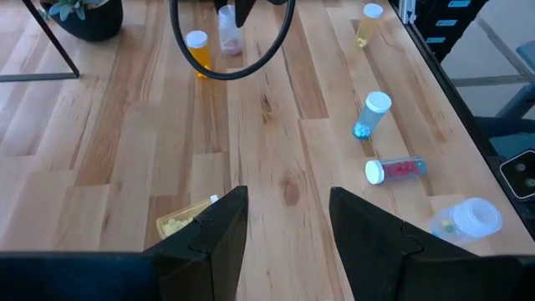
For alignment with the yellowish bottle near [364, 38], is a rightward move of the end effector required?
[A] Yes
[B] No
A
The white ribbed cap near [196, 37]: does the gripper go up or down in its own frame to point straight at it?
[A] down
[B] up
B
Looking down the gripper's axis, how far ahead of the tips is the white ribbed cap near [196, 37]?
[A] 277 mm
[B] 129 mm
A
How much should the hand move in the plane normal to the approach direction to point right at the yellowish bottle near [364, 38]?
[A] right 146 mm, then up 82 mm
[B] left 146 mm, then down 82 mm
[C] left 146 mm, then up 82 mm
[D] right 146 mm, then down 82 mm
A
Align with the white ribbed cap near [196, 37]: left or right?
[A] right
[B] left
B
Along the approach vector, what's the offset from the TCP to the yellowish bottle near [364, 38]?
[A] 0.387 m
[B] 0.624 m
A
